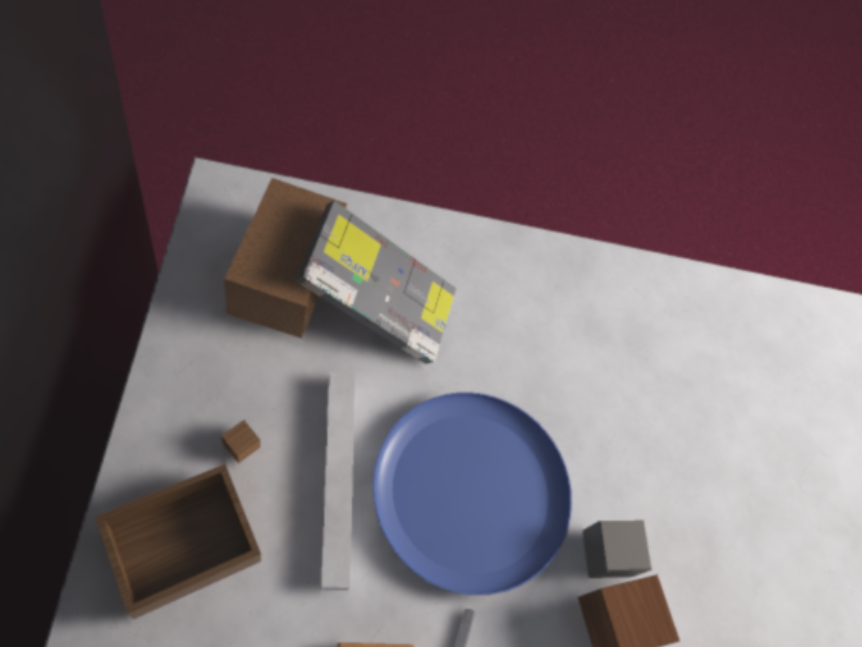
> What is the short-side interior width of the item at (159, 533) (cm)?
7 cm
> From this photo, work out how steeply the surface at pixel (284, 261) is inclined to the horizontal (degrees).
0 degrees
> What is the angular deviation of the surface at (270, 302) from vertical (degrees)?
1 degree
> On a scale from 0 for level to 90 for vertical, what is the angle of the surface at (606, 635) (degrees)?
89 degrees
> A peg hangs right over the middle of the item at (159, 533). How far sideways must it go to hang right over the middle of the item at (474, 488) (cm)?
24 cm
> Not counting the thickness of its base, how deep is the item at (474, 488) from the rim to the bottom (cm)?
1 cm
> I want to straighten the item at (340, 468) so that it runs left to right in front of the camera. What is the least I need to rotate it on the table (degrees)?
89 degrees
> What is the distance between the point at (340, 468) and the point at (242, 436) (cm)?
9 cm
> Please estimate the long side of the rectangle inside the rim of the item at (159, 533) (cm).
9 cm
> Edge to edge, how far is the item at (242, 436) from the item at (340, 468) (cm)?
6 cm
